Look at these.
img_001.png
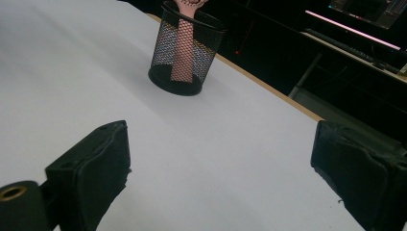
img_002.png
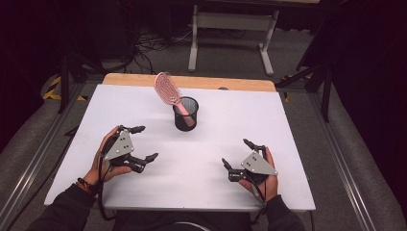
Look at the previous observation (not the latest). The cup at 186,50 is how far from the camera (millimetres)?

Approximately 256 mm.

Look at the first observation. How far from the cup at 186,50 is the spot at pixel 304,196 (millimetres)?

Approximately 210 mm.

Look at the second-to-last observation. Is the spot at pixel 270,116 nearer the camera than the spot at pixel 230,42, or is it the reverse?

The spot at pixel 270,116.

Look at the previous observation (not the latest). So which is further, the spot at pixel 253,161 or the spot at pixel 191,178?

The spot at pixel 253,161.

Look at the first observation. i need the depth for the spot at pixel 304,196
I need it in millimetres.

Approximately 214 mm.

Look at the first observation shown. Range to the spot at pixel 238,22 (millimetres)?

Approximately 1731 mm.

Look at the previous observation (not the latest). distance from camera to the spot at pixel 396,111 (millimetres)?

Approximately 1348 mm.

